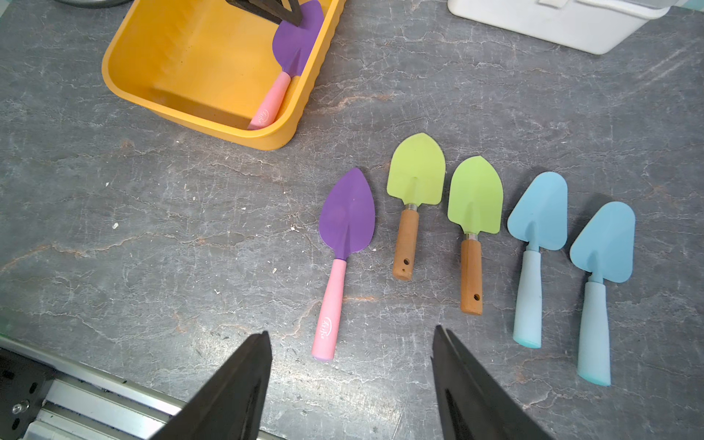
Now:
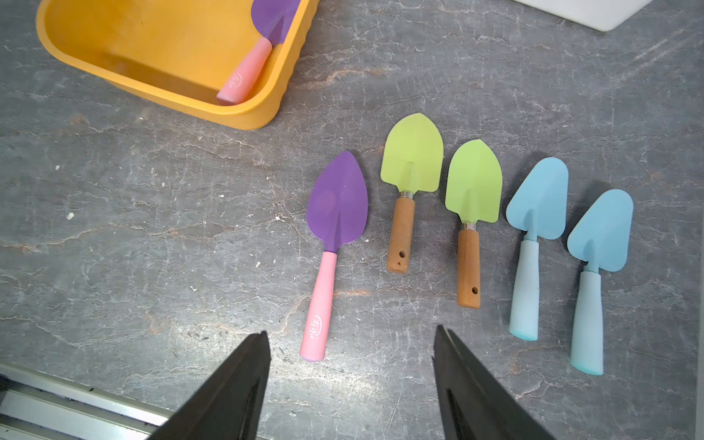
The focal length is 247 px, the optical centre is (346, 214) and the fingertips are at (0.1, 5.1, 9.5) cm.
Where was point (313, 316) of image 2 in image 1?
[323, 317]
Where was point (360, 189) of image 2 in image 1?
[368, 202]
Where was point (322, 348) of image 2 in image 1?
[331, 348]
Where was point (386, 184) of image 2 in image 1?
[392, 198]
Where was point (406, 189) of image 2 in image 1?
[411, 201]
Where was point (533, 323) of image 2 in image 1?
[536, 331]
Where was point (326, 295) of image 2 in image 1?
[336, 299]
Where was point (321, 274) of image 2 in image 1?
[331, 280]
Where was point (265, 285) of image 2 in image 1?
[280, 290]
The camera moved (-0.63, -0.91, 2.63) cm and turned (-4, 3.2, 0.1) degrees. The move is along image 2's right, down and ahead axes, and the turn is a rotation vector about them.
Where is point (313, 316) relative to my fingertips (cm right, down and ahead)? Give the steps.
In image 1: (323, 317)
Lens distortion: small
Without the rotation = (323, 317) rotated by (4, -3.2, -0.1) degrees = (310, 298)
Shift in y = 298 − 316 = -18 px
Pixels from centre = 298 − 214 = 84 px
Depth = (focal length × move down − pixels from centre × move ahead) ÷ shift = (247 × (-0.91) − 84 × 2.63) ÷ (-18) = (-224.77 − 220.92) ÷ (-18) = -445.69 ÷ (-18) = 24.8 cm
Right of the camera ≈ -3.4 cm
Down from the camera ≈ 9.6 cm
Offset = (right, down, depth) − fingertips = (-3.4, 9.6, 24.8) − (0.1, 5.1, 9.5) = (-3.5, 4.5, 15.3) cm
If I closed now, would that point be between the fingertips? no
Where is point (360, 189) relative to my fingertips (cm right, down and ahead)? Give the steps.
In image 1: (368, 202)
Lens distortion: small
Without the rotation = (368, 202) rotated by (4, -3.2, -0.1) degrees = (354, 185)
Shift in x = 354 − 360 = -6 px, too small to triangulate
Estimated depth ≈ 29.6 cm
Right of the camera ≈ 1.6 cm
Down from the camera ≈ -2.7 cm
Offset = (right, down, depth) − fingertips = (1.6, -2.7, 29.6) − (0.1, 5.1, 9.5) = (1.5, -7.8, 20.1) cm
If I closed now, would that point be between the fingertips? no
